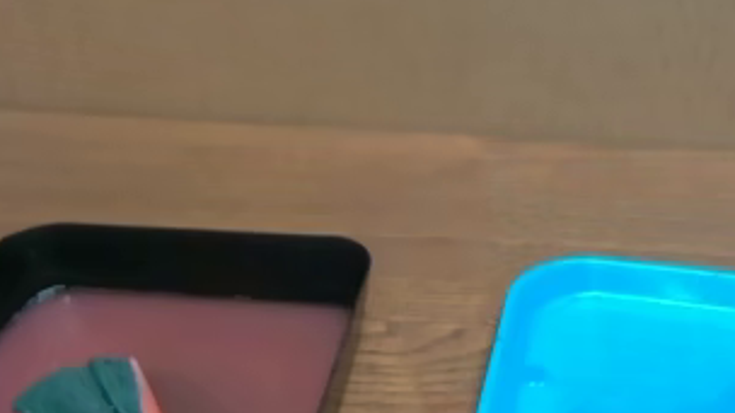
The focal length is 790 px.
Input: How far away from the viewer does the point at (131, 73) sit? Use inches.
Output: ~26.5in
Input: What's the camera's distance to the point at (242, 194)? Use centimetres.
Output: ~53.9cm
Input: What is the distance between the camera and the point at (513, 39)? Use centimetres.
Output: ~58.6cm
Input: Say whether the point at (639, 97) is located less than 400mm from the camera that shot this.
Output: no
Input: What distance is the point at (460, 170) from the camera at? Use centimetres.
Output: ~56.1cm
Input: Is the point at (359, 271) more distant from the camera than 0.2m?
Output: yes
